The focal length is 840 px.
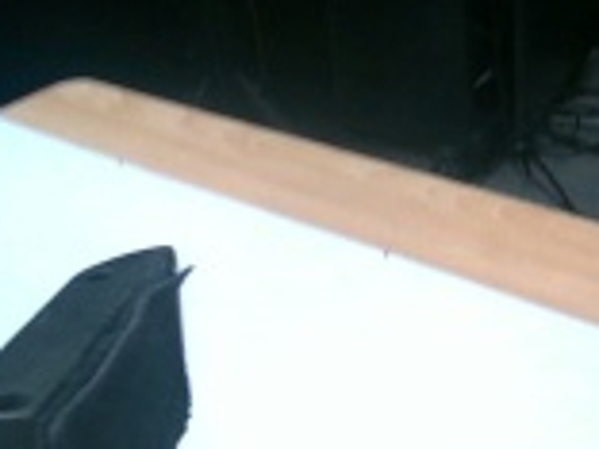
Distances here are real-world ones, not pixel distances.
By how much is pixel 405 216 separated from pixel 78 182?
0.20 metres

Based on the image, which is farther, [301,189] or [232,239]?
[301,189]

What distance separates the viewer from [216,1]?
4.964 ft

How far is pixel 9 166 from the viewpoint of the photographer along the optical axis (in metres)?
0.54

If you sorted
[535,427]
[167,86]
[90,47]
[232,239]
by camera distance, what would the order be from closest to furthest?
1. [535,427]
2. [232,239]
3. [90,47]
4. [167,86]

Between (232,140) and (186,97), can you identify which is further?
(186,97)

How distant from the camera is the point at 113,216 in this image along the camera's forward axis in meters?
0.47

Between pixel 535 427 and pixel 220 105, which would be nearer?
pixel 535 427

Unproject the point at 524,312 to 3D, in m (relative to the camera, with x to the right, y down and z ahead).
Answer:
(0.097, 0.038, 0.352)

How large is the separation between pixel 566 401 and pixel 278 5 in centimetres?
137.9

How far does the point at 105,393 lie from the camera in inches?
2.94

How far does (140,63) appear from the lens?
5.007 ft

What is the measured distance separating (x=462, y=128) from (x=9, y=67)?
847 millimetres

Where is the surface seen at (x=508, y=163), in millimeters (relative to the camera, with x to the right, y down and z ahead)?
(459, -134, 1789)

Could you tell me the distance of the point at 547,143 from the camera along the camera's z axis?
187.7 centimetres

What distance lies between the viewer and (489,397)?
0.31m

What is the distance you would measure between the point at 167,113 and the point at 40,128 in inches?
3.57

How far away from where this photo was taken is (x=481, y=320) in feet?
1.16

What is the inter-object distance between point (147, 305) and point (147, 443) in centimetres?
1.4

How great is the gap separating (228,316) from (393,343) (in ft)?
0.26

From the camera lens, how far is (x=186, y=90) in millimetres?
1624

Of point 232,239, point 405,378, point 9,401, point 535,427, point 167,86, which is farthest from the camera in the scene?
point 167,86

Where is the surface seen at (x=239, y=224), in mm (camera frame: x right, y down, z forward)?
(-30, 0, 447)
